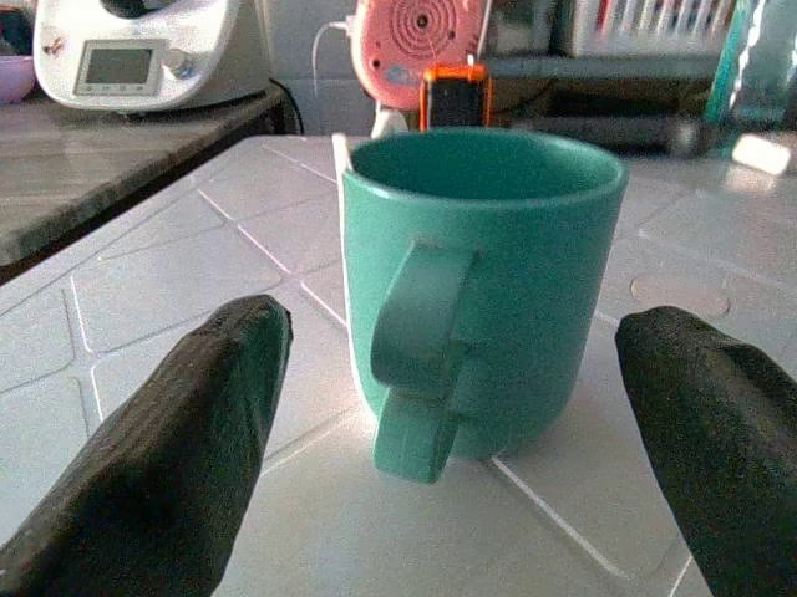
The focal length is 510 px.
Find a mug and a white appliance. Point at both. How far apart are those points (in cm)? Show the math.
Mug: at (477, 230), depth: about 11.3 cm
White appliance: at (106, 55), depth: about 68.4 cm
Gap across the image: about 51.4 cm
Depth gap = 68.4 - 11.3 = 57.1 cm
Total distance = sqrt(gap across the image^2 + depth gap^2) = sqrt(51.4^2 + 57.1^2) = 76.8 cm
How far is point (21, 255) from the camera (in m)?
0.35
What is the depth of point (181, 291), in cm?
27.8
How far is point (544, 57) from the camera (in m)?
0.57
